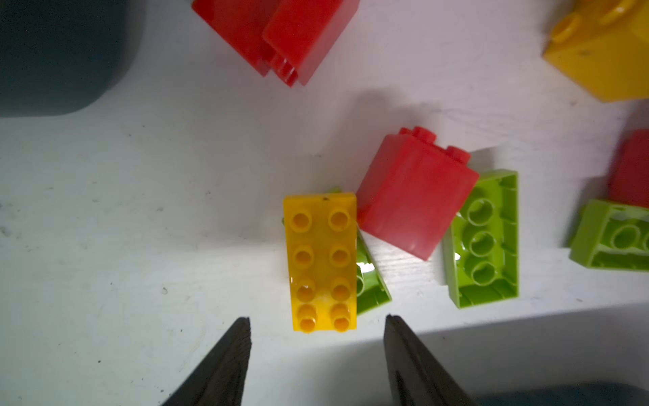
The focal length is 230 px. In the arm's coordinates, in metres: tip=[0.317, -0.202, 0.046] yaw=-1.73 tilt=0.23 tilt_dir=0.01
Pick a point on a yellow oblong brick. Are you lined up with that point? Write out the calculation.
Yellow oblong brick: pixel (321, 261)
Going straight down, the gripper lands at: (319, 305)
Offset right in the picture ≈ 0.000 m
Offset up in the picture ≈ 0.022 m
Picture right, in the arm's axes = (cos(yaw), sin(yaw)) = (cos(-1.73), sin(-1.73)) = (-0.159, -0.987)
Picture up, in the arm's axes = (-sin(yaw), cos(yaw)) = (0.987, -0.159)
Move = offset right * picture right + offset up * picture up = 0.000 * (-0.159, -0.987) + 0.022 * (0.987, -0.159) = (0.022, -0.003) m
Goal = tip + move = (0.317, -0.202) + (0.022, -0.003) = (0.339, -0.205) m
Length of the move = sqrt(0.022^2 + (-0.003)^2) = 0.022 m
Lined up (within 0.02 m)? 0.022 >= 0.02, so no
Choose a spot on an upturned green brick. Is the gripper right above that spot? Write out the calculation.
Upturned green brick: pixel (372, 292)
Going straight down, the gripper lands at: (319, 305)
Offset right in the picture ≈ 0.028 m
Offset up in the picture ≈ -0.003 m
Picture right, in the arm's axes = (cos(yaw), sin(yaw)) = (cos(-1.73), sin(-1.73)) = (-0.159, -0.987)
Picture up, in the arm's axes = (-sin(yaw), cos(yaw)) = (0.987, -0.159)
Move = offset right * picture right + offset up * picture up = 0.028 * (-0.159, -0.987) + (-0.003) * (0.987, -0.159) = (-0.007, -0.027) m
Goal = tip + move = (0.317, -0.202) + (-0.007, -0.027) = (0.310, -0.229) m
Length of the move = sqrt((-0.007)^2 + (-0.027)^2) = 0.028 m
Lined up (within 0.02 m)? 0.028 >= 0.02, so no
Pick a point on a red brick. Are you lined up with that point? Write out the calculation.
Red brick: pixel (414, 196)
Going straight down, the gripper lands at: (319, 305)
Offset right in the picture ≈ 0.036 m
Offset up in the picture ≈ 0.052 m
Picture right, in the arm's axes = (cos(yaw), sin(yaw)) = (cos(-1.73), sin(-1.73)) = (-0.159, -0.987)
Picture up, in the arm's axes = (-sin(yaw), cos(yaw)) = (0.987, -0.159)
Move = offset right * picture right + offset up * picture up = 0.036 * (-0.159, -0.987) + 0.052 * (0.987, -0.159) = (0.046, -0.044) m
Goal = tip + move = (0.317, -0.202) + (0.046, -0.044) = (0.363, -0.246) m
Length of the move = sqrt(0.046^2 + (-0.044)^2) = 0.064 m
Lined up (within 0.02 m)? 0.064 >= 0.02, so no
